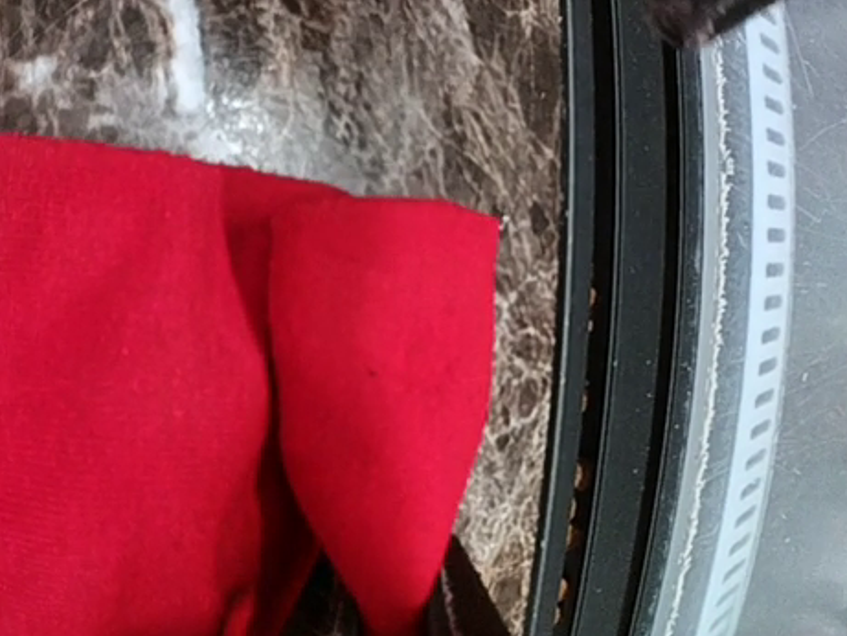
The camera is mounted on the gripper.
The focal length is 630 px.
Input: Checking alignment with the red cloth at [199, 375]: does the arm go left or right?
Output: left
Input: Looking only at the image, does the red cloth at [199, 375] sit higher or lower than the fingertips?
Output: higher
